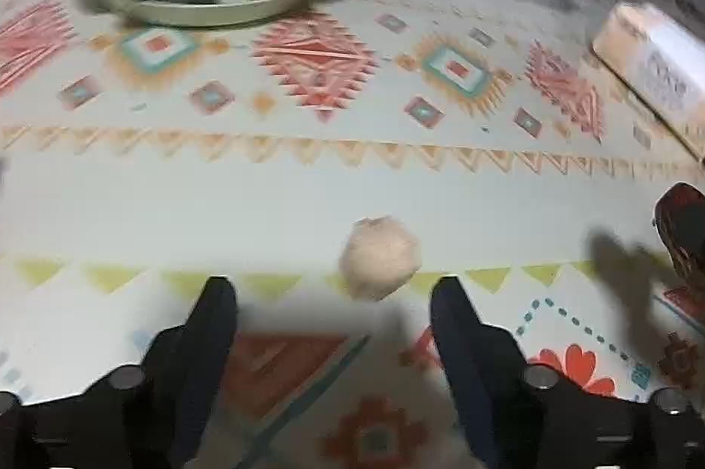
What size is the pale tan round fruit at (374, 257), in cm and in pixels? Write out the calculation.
Real size ~ 2.8 cm
Opposite edges: (349, 232), (402, 286)
Apparent size = sqrt((402 - 349)**2 + (286 - 232)**2) = 76 px
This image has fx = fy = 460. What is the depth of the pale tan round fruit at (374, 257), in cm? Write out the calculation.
Depth = focal length * real size / apparent size = 460 * 2.8 / 76 = 16.9 cm
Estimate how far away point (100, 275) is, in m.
0.154
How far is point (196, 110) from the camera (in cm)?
21.8
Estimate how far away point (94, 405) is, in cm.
6.6
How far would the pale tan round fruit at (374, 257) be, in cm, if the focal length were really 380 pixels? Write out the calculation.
Depth = focal length * real size / apparent size = 380 * 2.8 / 76 = 14.0 cm
